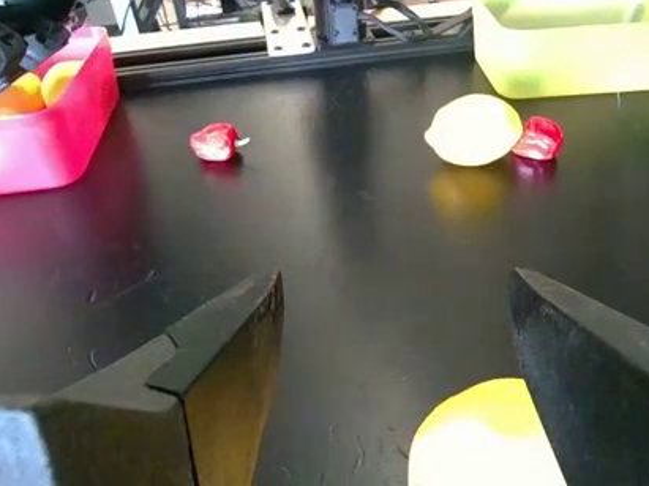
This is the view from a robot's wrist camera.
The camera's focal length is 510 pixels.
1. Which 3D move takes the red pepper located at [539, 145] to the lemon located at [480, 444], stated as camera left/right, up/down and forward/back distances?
Left by 9.6cm, down by 12.5cm and back by 21.3cm.
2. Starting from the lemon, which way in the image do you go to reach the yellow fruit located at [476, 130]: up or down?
Up.
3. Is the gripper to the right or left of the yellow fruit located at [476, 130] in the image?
Left.
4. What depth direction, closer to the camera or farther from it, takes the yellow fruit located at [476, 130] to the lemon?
Closer.
